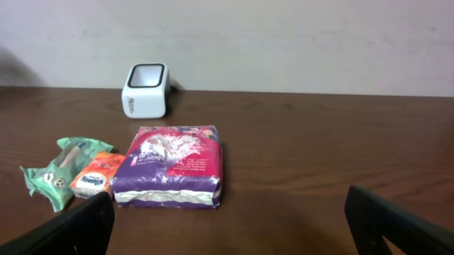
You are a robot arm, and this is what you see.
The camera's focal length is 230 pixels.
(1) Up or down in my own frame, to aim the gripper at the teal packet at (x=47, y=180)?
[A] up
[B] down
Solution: B
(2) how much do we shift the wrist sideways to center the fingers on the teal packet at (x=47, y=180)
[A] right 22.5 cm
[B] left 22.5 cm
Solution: B
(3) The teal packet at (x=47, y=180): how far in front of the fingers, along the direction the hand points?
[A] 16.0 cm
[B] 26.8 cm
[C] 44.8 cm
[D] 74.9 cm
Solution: A
